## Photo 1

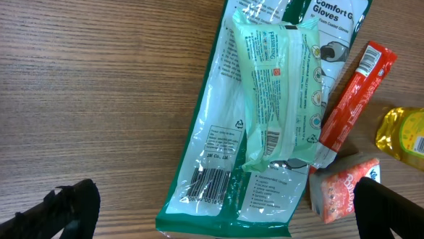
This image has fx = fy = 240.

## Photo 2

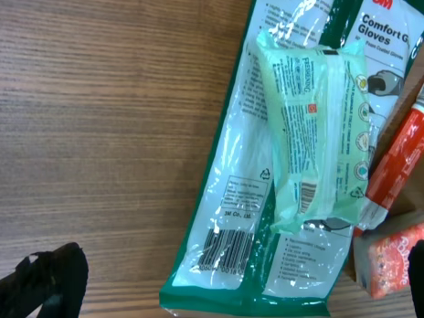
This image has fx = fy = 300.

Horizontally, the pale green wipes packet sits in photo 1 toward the right.
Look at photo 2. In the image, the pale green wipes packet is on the right.
